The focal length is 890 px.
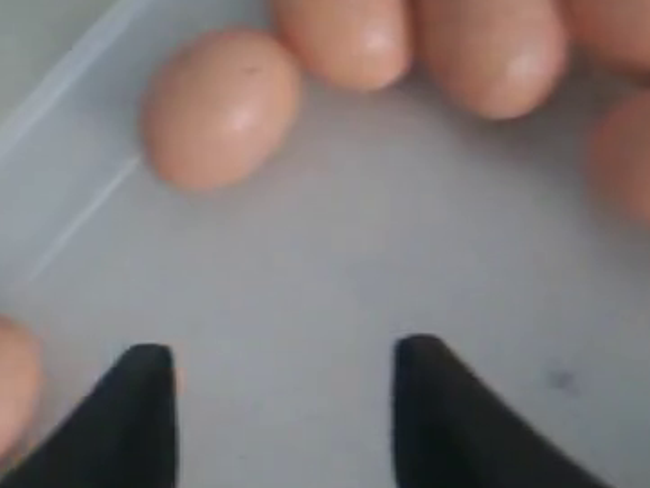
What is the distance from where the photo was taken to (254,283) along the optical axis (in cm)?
28.4

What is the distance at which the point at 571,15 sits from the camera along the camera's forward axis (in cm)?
26.0

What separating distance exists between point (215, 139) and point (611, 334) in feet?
0.418

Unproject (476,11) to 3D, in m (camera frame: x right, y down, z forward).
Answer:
(0.043, -0.066, 0.251)

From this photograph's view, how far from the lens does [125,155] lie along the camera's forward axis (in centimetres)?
30.3

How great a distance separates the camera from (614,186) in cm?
24.4

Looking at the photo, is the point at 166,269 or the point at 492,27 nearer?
the point at 492,27

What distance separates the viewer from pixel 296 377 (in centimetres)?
27.5

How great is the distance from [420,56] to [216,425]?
13.6 centimetres

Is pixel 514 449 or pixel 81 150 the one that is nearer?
pixel 514 449

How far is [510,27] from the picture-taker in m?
0.249

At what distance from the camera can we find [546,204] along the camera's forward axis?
27.9cm

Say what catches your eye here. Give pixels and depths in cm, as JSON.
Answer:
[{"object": "box floor", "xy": [418, 251], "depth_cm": 28.0}]

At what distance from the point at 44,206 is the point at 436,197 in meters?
0.134

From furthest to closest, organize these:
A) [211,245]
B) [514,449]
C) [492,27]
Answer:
1. [211,245]
2. [492,27]
3. [514,449]

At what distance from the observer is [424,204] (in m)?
0.284

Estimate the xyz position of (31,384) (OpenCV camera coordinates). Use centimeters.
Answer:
(-8.2, 3.9, 24.9)
